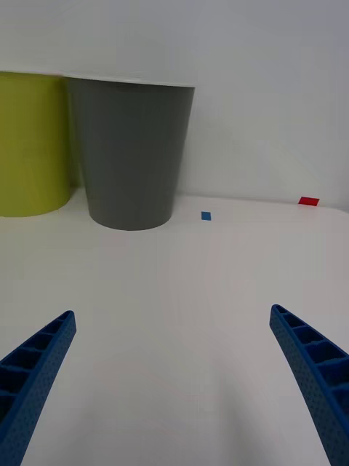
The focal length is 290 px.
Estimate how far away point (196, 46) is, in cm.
51.7
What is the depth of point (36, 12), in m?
0.497
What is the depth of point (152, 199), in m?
0.478
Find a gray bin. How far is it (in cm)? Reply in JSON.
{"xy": [134, 156], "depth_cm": 42.5}
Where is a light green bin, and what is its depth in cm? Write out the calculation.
Pixel: (33, 145)
Edge pixels: (34, 74), (34, 215)
Span in pixels = 215 - 74 = 141 px
Physical span ≈ 22.9 cm
Distance from the camera = focal length · physical span / span in pixels = 290 · 22.9 / 141 = 47.1 cm
